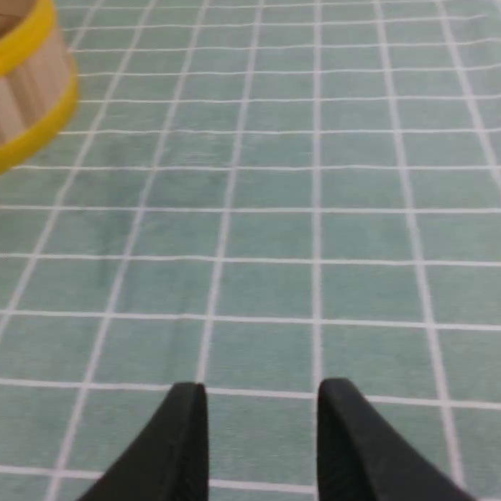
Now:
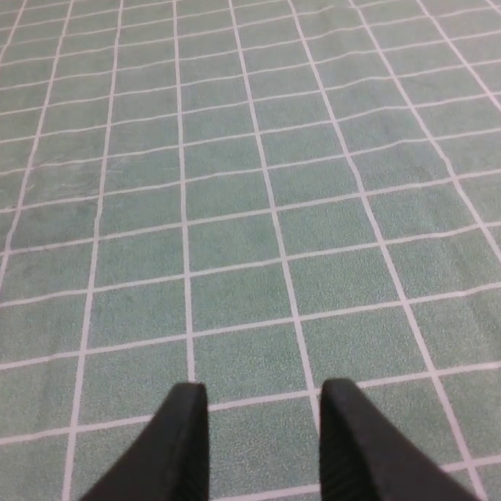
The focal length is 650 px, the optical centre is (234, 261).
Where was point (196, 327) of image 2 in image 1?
[324, 314]
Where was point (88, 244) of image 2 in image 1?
[219, 213]
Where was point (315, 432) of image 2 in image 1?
[445, 442]
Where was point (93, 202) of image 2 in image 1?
[225, 174]
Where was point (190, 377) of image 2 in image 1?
[315, 363]
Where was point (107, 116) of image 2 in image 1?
[243, 92]
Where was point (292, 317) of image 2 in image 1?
[426, 323]
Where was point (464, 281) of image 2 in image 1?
out of view
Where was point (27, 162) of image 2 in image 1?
[164, 125]
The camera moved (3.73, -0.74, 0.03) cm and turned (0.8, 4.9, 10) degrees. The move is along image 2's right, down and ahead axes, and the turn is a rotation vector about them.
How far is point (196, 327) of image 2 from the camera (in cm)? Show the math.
Match in image 1: (324, 314)
Lens distortion: small
Without the rotation = (324, 314) rotated by (-0.8, -4.9, -10) degrees = (277, 311)
Shift in x = 277 - 196 = 81 px
Pixels from centre = 277 - 234 = 43 px
Depth = (focal length · move right - pixels from centre · move ahead) / shift = (650 · 3.73 - 43 · 0.03) / 81 = (2424.5 - 1.29) / 81 = 2423.21 / 81 = 29.9 cm
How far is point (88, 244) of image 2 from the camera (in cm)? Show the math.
Match in image 1: (219, 213)
Lens distortion: small
Without the rotation = (219, 213) rotated by (-0.8, -4.9, -10) degrees = (156, 230)
Shift in x = 156 - 88 = 68 px
Pixels from centre = 156 - 234 = -78 px
Depth = (focal length · move right - pixels from centre · move ahead) / shift = (650 · 3.73 - (-78) · 0.03) / 68 = (2424.5 - (-2.34)) / 68 = 2426.84 / 68 = 35.7 cm
